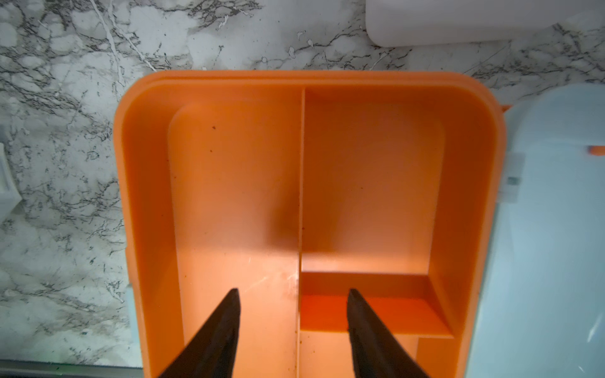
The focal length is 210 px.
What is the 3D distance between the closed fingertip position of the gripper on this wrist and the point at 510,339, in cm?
11.7

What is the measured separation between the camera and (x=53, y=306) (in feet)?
0.852

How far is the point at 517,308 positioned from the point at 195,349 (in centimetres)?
15.0

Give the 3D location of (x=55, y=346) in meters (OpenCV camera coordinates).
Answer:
(-0.304, 0.194, 0.268)

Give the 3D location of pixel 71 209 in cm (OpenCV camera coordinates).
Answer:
(-25.4, 2.7, 24.0)

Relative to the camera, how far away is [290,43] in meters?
0.206

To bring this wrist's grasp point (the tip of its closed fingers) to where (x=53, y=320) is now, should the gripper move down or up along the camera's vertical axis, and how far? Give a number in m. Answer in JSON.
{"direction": "down", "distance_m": 0.108}

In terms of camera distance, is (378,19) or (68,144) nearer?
(378,19)

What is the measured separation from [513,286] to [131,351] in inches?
15.03

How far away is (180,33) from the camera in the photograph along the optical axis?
0.209 meters

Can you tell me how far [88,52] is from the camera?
0.215 meters

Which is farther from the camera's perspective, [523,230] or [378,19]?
[378,19]

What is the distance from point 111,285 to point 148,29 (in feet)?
0.884

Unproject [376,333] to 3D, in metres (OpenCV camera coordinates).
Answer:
(0.029, 0.050, 0.076)

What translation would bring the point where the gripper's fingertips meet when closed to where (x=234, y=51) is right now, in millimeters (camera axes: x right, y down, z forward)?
(-60, -172, 114)

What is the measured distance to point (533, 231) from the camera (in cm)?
10.2

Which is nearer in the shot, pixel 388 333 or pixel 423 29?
pixel 388 333

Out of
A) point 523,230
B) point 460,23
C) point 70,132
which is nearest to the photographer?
point 523,230

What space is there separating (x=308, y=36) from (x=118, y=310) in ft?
1.187

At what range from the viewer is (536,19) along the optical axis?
7.60 inches

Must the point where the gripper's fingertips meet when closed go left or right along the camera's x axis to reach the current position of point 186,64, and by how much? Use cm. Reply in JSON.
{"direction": "left", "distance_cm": 11.0}

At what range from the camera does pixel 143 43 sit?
0.212 metres

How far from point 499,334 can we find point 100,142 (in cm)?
35.6

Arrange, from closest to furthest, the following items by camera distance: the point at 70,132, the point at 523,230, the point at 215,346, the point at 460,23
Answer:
the point at 215,346
the point at 523,230
the point at 460,23
the point at 70,132

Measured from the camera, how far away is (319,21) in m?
0.202

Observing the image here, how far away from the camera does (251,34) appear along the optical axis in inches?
8.12

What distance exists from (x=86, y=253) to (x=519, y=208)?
385 millimetres
